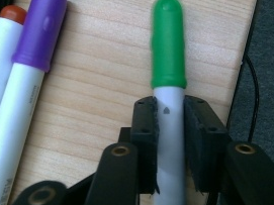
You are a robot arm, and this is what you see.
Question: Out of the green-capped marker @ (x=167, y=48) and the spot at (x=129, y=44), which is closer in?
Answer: The green-capped marker @ (x=167, y=48)

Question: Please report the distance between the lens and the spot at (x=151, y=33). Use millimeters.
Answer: 120 millimeters

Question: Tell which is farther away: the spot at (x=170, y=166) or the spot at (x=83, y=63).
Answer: The spot at (x=83, y=63)

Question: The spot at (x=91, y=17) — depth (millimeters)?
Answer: 125 millimeters

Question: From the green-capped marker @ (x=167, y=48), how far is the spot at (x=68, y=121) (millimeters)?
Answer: 65 millimeters

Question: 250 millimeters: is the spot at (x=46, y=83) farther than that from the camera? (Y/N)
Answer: N

